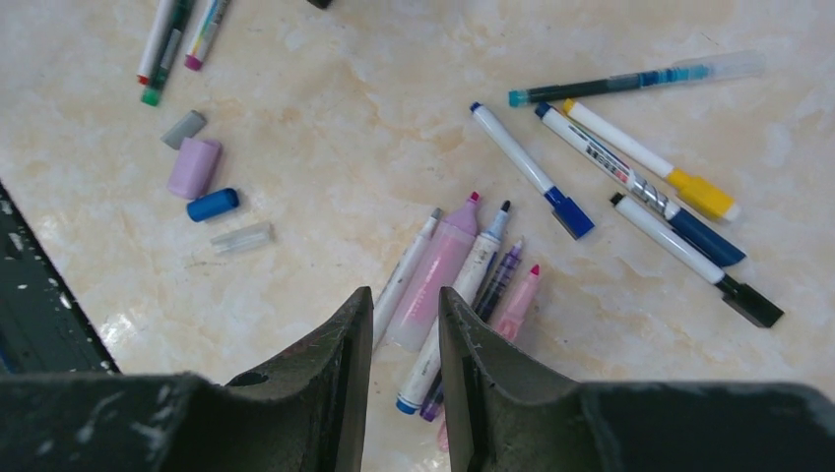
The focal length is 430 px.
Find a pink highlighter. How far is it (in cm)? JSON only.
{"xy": [439, 267], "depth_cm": 25.3}
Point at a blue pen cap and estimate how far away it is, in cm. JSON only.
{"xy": [219, 202], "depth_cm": 28.2}
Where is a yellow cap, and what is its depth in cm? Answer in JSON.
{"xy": [708, 201], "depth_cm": 23.3}
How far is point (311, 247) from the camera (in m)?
0.282
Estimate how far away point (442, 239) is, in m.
0.255
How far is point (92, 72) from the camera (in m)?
0.327
